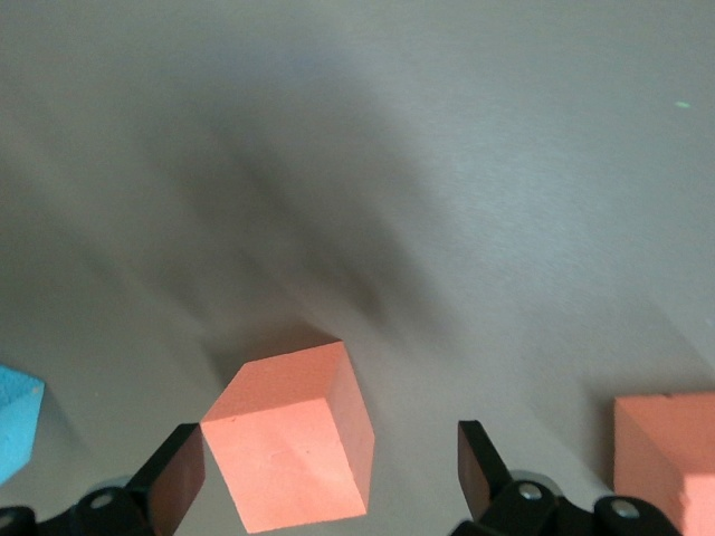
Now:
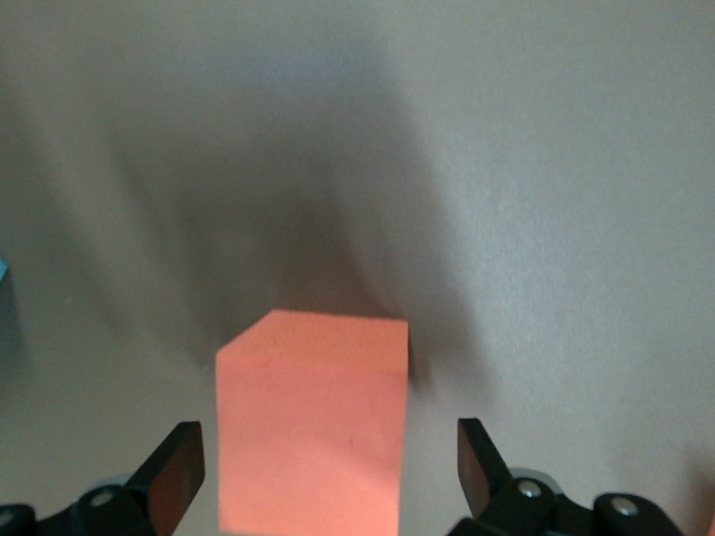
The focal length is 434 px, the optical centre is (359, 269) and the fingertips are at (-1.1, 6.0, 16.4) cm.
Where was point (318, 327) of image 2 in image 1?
[275, 370]
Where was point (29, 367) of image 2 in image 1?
[86, 449]
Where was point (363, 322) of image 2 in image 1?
[308, 354]
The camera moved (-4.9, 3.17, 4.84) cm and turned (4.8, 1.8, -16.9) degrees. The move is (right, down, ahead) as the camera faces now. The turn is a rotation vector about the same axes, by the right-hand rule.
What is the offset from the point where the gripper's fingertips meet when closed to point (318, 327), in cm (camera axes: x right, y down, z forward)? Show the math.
In image 1: (275, 370)
Lens distortion: small
With the camera's turn undone = (275, 370) rotated by (-4.8, -1.8, 16.9) degrees = (227, 378)
Parallax in x = 227 − 318 = -91 px
Pixels from centre = 227 − 359 = -132 px
Depth = (focal length × move right − pixels from centre × move ahead) ÷ parallax = (434 × (-4.9) − (-132) × 4.84) ÷ (-91) = (-2126.6 − (-638.88)) ÷ (-91) = -1487.72 ÷ (-91) = 16.3 cm
Right of the camera = (x − centre x) × depth ÷ focal length = (318 − 359) × 16.3 ÷ 434 = -1.5 cm
Down from the camera = (y − centre y) × depth ÷ focal length = (327 − 269) × 16.3 ÷ 434 = 2.2 cm
Offset = (right, down, depth) − fingertips = (-1.5, 2.2, 16.3) − (-1.1, 6.0, 16.4) = (-0.4, -3.8, -0.1) cm
Is that point where the fingertips would close? no
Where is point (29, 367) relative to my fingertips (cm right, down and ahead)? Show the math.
In image 1: (86, 449)
Lens distortion: small
With the camera's turn undone = (86, 449) rotated by (-4.8, -1.8, 16.9) degrees = (9, 402)
Parallax in y = 402 − 367 = 35 px
Pixels from centre = 402 − 269 = 133 px
Depth = (focal length × move down − pixels from centre × move ahead) ÷ parallax = (434 × 3.17 − 133 × 4.84) ÷ 35 = (1375.78 − 643.72) ÷ 35 = 732.06 ÷ 35 = 20.9 cm
Right of the camera ≈ -16.1 cm
Down from the camera ≈ 4.8 cm
Offset = (right, down, depth) − fingertips = (-16.1, 4.8, 20.9) − (-1.1, 6.0, 16.4) = (-15.0, -1.2, 4.5) cm
Is that point where the fingertips would close? no
